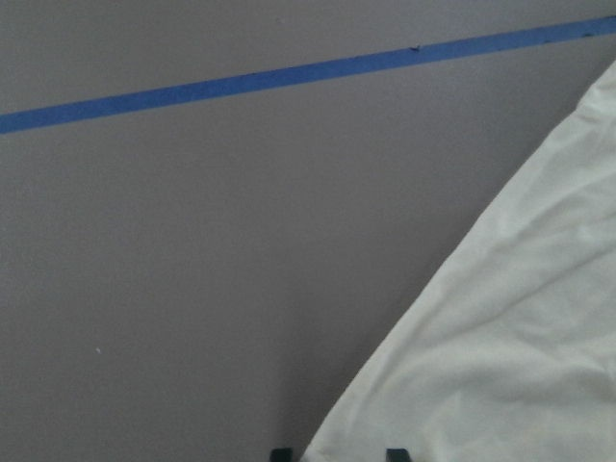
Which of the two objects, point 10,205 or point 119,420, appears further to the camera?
point 10,205

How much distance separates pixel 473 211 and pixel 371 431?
0.097 meters

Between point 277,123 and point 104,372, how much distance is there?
123mm

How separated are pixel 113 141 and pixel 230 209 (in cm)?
6.1

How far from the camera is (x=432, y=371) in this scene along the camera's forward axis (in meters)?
0.163

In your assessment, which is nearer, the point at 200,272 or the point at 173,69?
the point at 200,272

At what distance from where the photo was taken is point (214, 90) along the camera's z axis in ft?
0.673

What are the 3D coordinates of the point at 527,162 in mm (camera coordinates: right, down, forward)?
(95, -31, 193)

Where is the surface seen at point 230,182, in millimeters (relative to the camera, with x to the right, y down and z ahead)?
(-33, -22, 191)

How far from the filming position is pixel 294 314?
0.173m

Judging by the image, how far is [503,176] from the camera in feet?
0.638

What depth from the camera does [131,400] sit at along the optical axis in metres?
0.162

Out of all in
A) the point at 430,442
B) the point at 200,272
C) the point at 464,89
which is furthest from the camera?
the point at 464,89

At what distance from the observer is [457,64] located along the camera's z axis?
21.3 centimetres

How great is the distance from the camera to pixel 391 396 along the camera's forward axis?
0.161 m

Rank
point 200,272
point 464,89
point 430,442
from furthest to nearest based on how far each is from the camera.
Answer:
point 464,89 > point 200,272 > point 430,442

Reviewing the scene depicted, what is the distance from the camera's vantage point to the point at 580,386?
162 mm

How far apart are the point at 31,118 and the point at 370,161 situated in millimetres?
151

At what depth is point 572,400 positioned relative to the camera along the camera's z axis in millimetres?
161

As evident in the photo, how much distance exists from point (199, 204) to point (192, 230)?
0.012 metres

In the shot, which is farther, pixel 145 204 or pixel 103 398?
pixel 145 204

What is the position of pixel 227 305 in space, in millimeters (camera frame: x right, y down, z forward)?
(-31, 28, 173)
